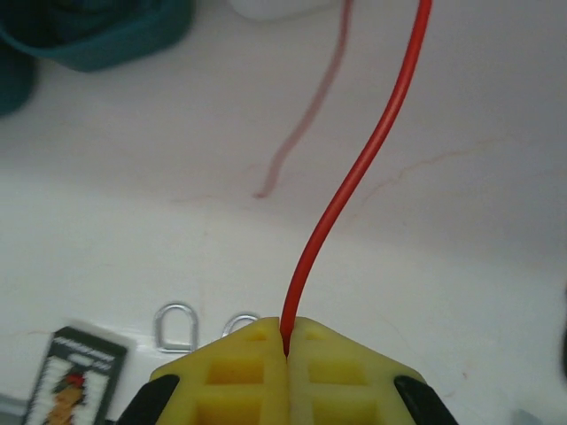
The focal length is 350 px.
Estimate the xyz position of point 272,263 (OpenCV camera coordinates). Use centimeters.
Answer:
(-0.9, 4.8, 32.7)

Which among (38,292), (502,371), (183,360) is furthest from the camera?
(38,292)

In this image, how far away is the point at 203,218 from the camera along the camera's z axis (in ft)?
1.09

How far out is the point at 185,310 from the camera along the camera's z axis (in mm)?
328

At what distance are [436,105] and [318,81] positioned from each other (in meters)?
0.11

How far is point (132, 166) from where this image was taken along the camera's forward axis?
1.098 ft

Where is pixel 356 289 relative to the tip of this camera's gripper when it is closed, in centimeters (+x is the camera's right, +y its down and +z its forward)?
(6.8, 3.8, 22.9)

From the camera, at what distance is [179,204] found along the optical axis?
33.2cm

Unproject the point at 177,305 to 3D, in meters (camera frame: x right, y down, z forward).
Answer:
(-0.098, 0.087, 0.328)

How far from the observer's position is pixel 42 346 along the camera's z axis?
0.34m

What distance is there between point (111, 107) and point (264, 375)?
1.126 feet

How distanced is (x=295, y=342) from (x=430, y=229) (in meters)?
0.28

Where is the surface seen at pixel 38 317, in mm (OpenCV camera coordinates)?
(-237, 102, 336)

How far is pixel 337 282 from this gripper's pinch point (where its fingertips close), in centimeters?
23.8

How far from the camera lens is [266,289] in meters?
0.33

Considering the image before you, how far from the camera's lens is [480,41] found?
1.057ft

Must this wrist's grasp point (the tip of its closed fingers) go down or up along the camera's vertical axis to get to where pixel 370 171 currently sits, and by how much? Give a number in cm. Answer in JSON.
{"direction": "up", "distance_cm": 7.2}

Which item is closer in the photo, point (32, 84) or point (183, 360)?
point (183, 360)

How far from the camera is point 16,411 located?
0.33 meters

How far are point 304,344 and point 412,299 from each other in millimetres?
276

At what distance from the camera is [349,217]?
32.5cm

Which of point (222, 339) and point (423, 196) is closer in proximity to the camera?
point (222, 339)

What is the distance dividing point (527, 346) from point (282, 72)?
0.34 metres

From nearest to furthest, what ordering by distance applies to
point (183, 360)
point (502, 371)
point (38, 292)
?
1. point (183, 360)
2. point (502, 371)
3. point (38, 292)

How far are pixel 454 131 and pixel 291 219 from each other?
0.565 ft

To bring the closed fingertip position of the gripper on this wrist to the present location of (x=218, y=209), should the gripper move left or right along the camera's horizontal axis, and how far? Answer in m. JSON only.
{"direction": "left", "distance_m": 0.061}
